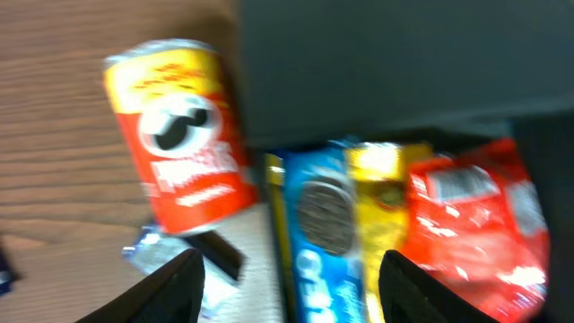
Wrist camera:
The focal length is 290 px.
<question>Pulling a string tight with the can located at (172, 107) as the anchor and the Oreo pack located at (309, 183) as the far end, which way does it stretch in the image, right or left?</question>
<answer>Right</answer>
<question>Which side of the can located at (172, 107) is the yellow packet located at (379, 160) not on, right or left?</question>
<answer>Left</answer>
<question>If a level laser beam moves upward across the image from its bottom, which of the Oreo pack located at (309, 183) or the can located at (172, 107) does it cross first?</question>
<answer>The Oreo pack</answer>
